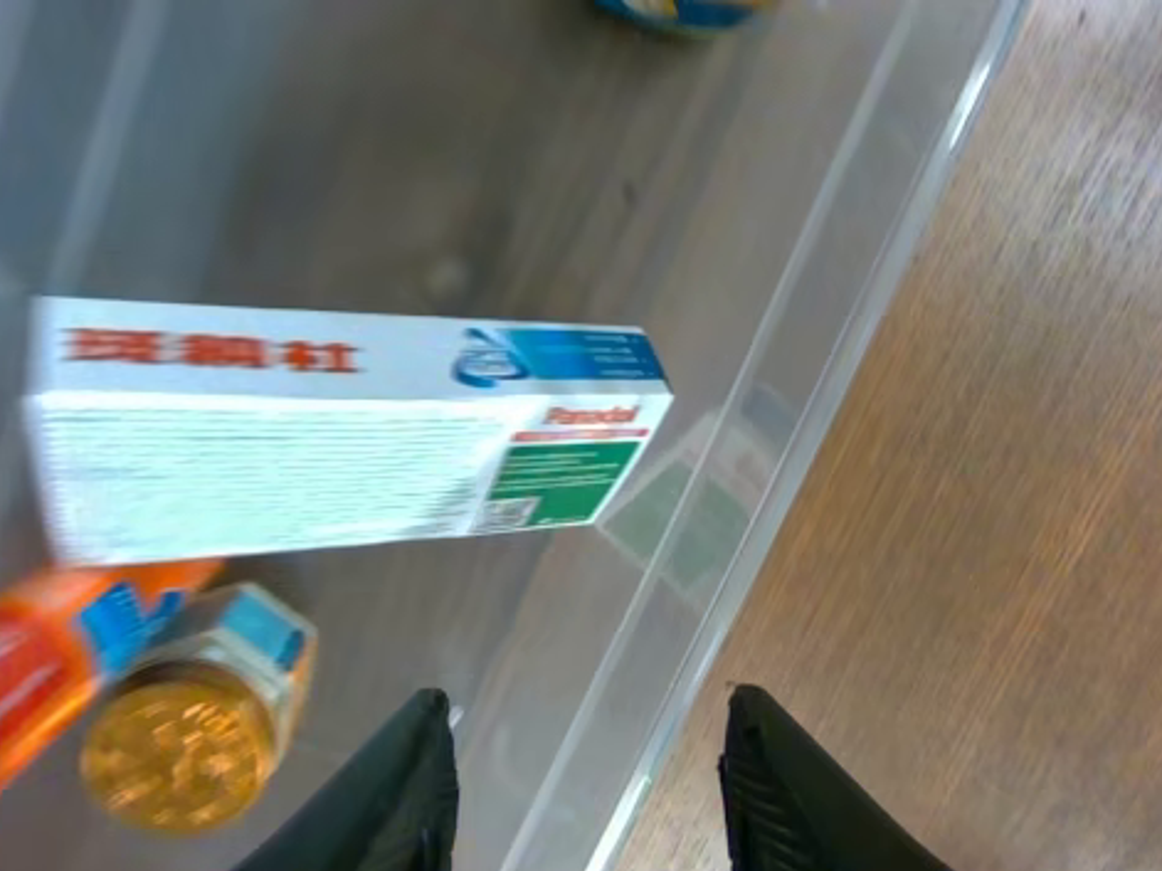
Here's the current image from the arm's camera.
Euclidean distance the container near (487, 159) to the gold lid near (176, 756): 15.9 cm.
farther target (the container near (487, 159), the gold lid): The container.
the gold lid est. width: 3.9 cm.
